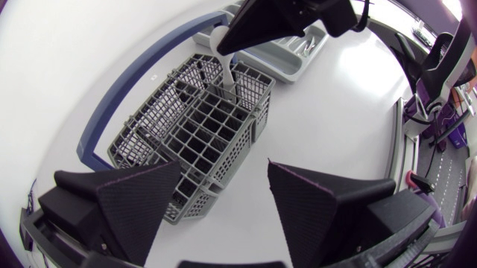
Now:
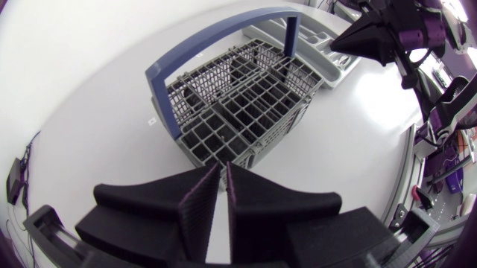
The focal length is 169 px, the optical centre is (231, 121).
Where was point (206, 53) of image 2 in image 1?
[160, 72]
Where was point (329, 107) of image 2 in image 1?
[293, 103]
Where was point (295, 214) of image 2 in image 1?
on the gripper
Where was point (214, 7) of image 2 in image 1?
[168, 20]
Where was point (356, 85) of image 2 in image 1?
[325, 68]
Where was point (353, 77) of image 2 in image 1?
[321, 59]
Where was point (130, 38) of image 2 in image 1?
[93, 73]
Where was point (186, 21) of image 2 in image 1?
[142, 42]
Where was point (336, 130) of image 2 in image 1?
[304, 128]
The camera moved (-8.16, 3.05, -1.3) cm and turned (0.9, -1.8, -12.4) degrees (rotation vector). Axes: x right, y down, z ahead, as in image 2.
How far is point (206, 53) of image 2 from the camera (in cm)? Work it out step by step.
Match in image 1: (160, 72)
Lens distortion: too large to triangulate
Depth ~ 45.5 cm
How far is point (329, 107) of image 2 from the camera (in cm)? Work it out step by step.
Match in image 1: (293, 103)
Lens distortion: too large to triangulate
Depth ~ 34.6 cm
